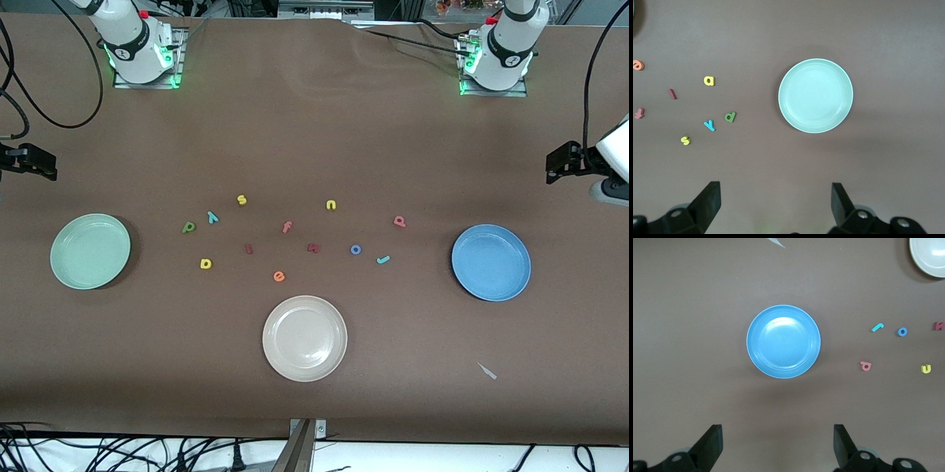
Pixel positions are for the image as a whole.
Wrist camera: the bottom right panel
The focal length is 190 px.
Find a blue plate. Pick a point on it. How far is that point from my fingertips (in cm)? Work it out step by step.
Where the fingertips would meet: pixel (778, 428), depth: about 16.4 cm
Blue plate: pixel (783, 341), depth: about 52.2 cm
Ahead = object depth - fingertip depth = 52.2 - 16.4 = 35.8 cm
Right of the fingertips: about -0.8 cm
Down from the fingertips: about -10.5 cm
Distance = sqrt(ahead^2 + right^2 + down^2) = sqrt(35.8^2 + (-0.8)^2 + (-10.5)^2) = 37.3 cm
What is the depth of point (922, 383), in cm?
56.0
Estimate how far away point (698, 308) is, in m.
0.505
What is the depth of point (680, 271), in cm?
48.7
